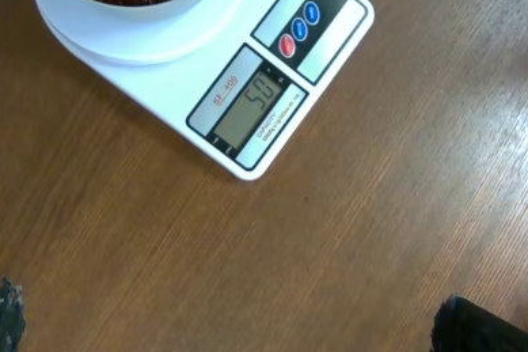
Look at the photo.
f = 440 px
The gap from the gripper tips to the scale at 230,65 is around 0.220m.
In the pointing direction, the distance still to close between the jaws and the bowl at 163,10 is 0.182m.
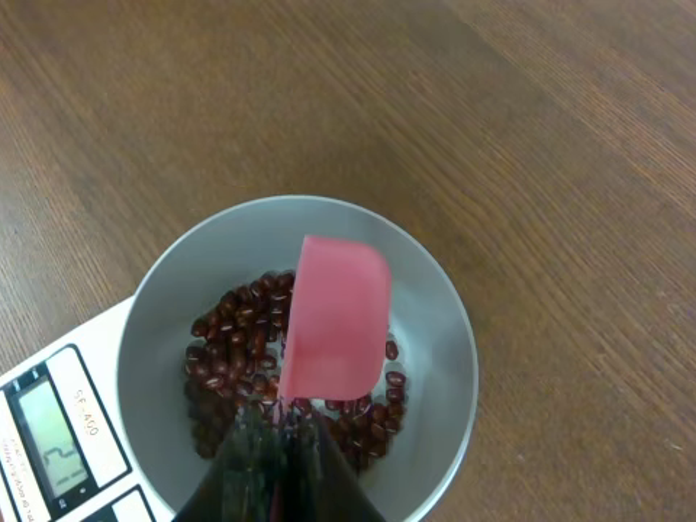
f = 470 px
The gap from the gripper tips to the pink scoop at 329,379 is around 0.015m.
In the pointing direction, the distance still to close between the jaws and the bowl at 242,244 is 0.105m.
